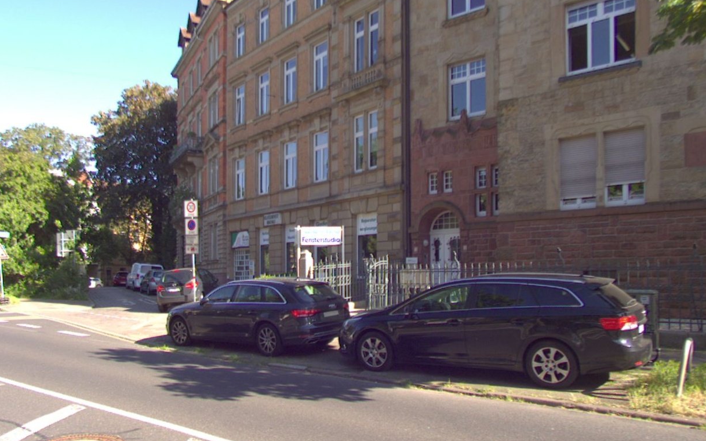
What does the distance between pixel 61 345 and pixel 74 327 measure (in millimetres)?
4809

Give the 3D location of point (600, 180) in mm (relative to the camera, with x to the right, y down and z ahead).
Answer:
(6394, -984, 15908)

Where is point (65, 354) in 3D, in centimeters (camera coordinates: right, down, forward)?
(-530, 240, 1007)

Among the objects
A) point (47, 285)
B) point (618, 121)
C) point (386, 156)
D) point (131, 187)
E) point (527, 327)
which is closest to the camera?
point (527, 327)

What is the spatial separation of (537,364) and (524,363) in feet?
0.52

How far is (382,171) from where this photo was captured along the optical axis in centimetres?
2220

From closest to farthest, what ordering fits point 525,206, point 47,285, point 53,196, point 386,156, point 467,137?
point 525,206
point 467,137
point 386,156
point 47,285
point 53,196

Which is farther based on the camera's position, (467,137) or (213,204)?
(213,204)

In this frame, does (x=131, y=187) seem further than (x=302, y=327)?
Yes

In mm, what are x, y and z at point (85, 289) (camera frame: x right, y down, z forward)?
(-14982, 3714, 30942)

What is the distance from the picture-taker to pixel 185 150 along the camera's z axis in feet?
117

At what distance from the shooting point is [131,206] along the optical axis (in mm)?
46292

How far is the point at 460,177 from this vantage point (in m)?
20.1

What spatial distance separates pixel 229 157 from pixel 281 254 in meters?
7.28

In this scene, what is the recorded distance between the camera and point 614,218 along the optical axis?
15544 millimetres

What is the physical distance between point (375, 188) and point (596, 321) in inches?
586

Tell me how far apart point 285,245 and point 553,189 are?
46.5ft

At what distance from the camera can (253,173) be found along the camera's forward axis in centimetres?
2974

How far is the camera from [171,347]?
1207 cm

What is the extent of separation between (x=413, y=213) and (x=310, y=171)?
6718mm

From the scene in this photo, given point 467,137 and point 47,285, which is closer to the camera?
point 467,137

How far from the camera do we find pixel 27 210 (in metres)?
37.4

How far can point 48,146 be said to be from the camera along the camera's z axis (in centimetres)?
6421
